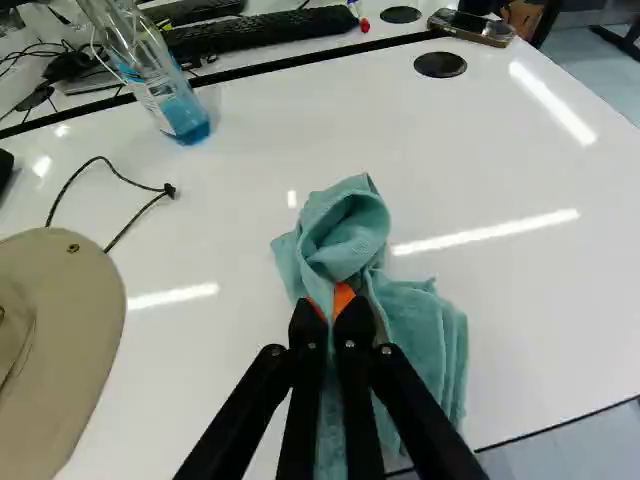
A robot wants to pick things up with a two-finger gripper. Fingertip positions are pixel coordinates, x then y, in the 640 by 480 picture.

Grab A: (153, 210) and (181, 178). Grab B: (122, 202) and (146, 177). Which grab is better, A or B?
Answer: B

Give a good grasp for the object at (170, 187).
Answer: [[124, 194], [139, 179]]

